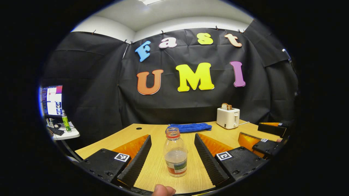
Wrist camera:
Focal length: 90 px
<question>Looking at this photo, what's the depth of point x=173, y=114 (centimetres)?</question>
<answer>75.9</answer>
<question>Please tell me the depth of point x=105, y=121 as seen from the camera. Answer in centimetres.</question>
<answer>63.9</answer>
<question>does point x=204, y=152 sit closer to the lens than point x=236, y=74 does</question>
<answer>yes</answer>
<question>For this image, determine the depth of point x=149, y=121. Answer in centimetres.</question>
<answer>79.9</answer>
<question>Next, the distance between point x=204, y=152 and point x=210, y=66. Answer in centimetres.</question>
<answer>81.7</answer>
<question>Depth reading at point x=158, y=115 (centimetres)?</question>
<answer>78.3</answer>
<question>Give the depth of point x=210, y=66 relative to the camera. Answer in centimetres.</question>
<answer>71.2</answer>
